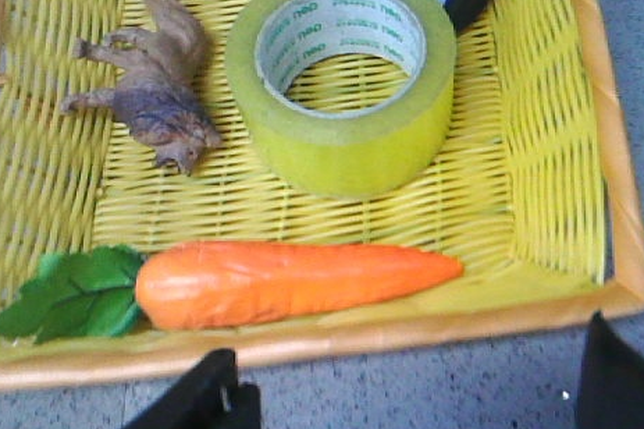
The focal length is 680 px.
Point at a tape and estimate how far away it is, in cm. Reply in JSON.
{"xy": [319, 13], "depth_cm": 35.9}
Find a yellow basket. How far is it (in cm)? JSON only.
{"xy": [526, 194], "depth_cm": 33.1}
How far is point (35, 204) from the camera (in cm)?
32.1
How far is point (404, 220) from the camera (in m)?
0.34
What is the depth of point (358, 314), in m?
0.29
